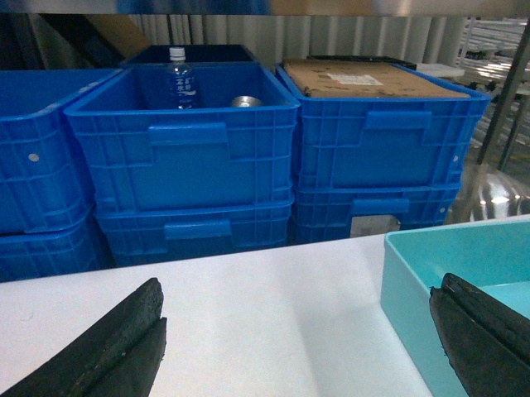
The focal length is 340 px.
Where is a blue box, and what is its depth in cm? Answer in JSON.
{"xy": [159, 157], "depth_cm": 47.8}
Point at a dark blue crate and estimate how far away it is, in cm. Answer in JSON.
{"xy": [161, 236], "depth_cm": 54.2}
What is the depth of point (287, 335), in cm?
38.9
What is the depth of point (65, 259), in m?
0.49
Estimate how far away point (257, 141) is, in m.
0.49
